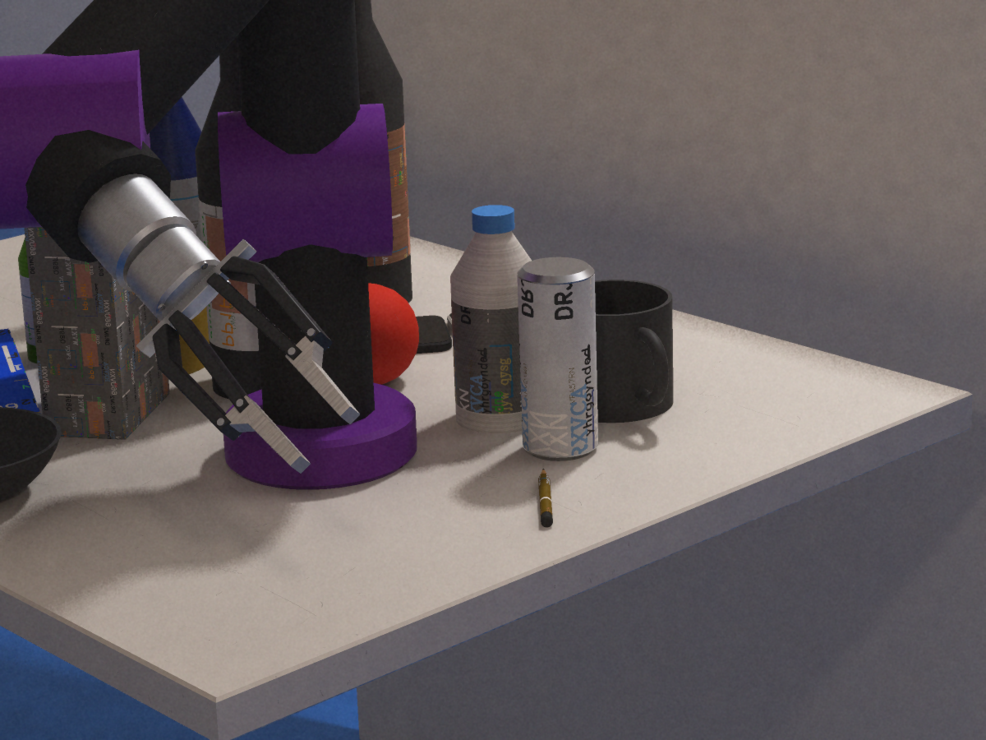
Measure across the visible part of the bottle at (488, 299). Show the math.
True size ≈ 16.3 cm
Edge pixels: (481, 432), (494, 204)
Size in pixels = √((494 - 481)² + (432 - 204)²) = 228 px
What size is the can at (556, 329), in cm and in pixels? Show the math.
True size ≈ 14.0 cm
Edge pixels: (555, 257), (560, 460)
Size in pixels = √((560 - 555)² + (460 - 257)²) = 203 px
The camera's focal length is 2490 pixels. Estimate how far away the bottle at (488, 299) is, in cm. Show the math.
Depth = focal length · true size / size in pixels = 2490 · 16.3 / 228 = 178.0 cm
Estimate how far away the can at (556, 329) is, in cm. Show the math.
Depth = focal length · true size / size in pixels = 2490 · 14.0 / 203 = 171.7 cm
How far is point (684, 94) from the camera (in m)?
2.167
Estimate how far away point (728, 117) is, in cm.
213.6
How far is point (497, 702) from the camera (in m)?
2.583
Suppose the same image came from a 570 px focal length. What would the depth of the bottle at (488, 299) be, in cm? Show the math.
Depth = focal length · true size / size in pixels = 570 · 16.3 / 228 = 40.8 cm
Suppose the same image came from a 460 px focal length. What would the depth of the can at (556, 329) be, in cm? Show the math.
Depth = focal length · true size / size in pixels = 460 · 14.0 / 203 = 31.7 cm
